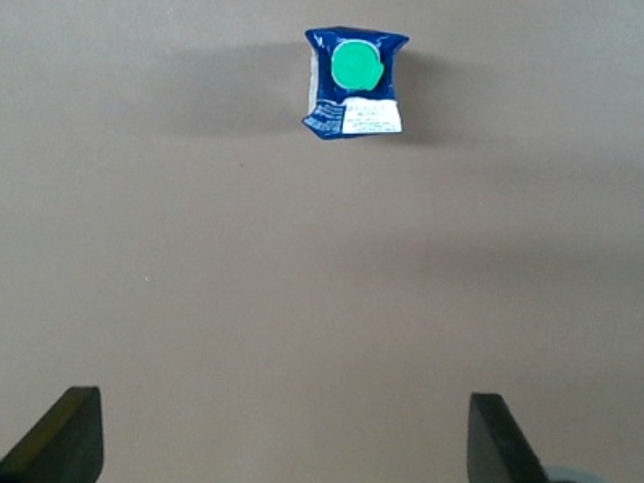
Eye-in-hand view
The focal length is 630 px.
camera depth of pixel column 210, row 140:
24.1 in
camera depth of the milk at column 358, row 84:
15.5 in
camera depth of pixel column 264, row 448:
27.5 in
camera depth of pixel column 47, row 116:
24.0 in
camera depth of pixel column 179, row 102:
23.7 in
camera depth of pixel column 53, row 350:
26.5 in
